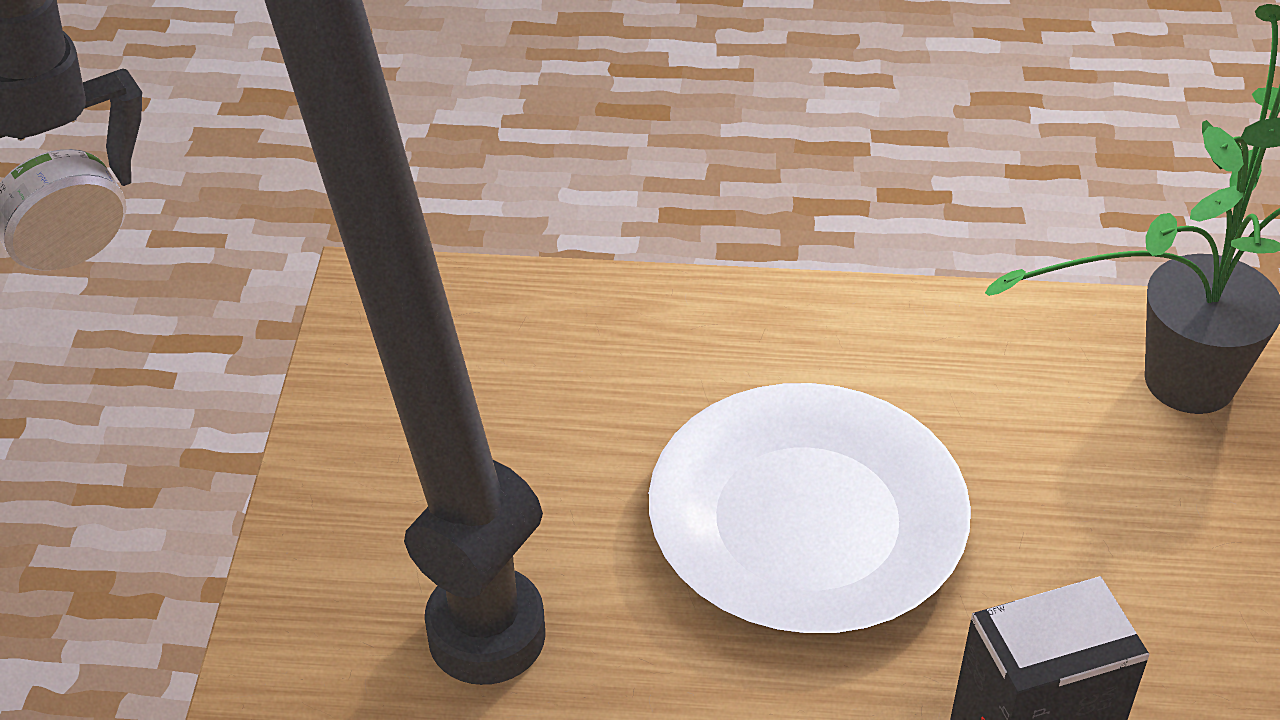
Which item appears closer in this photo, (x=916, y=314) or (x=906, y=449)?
(x=906, y=449)

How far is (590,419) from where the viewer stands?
1427 millimetres

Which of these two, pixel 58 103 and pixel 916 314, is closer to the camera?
pixel 58 103

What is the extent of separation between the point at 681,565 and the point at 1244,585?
404 millimetres

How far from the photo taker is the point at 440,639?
4.081ft

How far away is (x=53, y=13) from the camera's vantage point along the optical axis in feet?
3.577

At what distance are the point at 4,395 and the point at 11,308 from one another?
0.527 ft

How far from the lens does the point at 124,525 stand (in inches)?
86.40

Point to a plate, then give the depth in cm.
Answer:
(809, 508), 135.8 cm

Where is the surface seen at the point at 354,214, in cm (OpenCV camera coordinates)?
(-15.6, -7.9, 99.9)

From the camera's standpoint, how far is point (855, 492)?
4.490ft

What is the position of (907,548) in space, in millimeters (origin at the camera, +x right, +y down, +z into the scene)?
(194, 137, 1328)

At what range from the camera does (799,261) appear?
250.0 centimetres

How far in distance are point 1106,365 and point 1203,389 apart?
8.8 centimetres

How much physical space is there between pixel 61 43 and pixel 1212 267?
853mm

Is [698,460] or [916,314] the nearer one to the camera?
[698,460]

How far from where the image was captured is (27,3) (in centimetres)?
106.7

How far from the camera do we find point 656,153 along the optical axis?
2.660m
